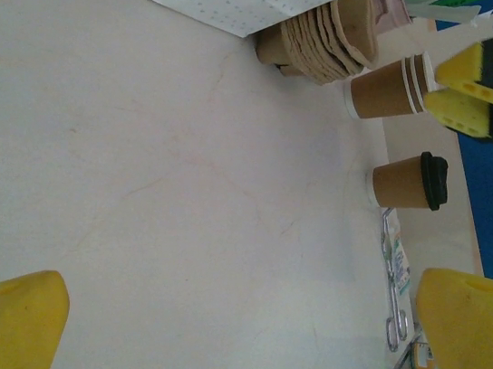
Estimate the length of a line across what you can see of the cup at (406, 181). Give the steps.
Real size ≈ 7.3 cm
Edges: (406, 159), (406, 207)
Size in pixels = 207 − 159 = 48 px
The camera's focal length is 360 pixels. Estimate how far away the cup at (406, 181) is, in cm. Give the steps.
Depth = focal length × real size ÷ size in pixels = 360 × 7.3 ÷ 48 = 54.8 cm
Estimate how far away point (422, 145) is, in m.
0.756
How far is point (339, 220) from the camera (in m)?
0.445
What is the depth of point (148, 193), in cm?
20.6
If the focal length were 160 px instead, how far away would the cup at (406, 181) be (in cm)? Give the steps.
Depth = focal length × real size ÷ size in pixels = 160 × 7.3 ÷ 48 = 24.3 cm
